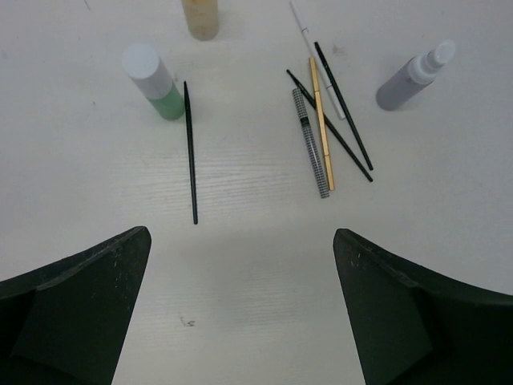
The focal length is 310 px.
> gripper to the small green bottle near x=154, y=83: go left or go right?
Confirmed: left.
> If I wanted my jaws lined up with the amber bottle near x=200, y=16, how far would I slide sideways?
From here, 5 cm left.
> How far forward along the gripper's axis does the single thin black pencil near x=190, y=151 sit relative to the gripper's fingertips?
Something like 18 cm.
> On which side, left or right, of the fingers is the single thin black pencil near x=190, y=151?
It's left for the single thin black pencil near x=190, y=151.
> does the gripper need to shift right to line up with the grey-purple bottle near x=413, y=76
yes
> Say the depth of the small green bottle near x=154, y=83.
Looks like 25 cm.
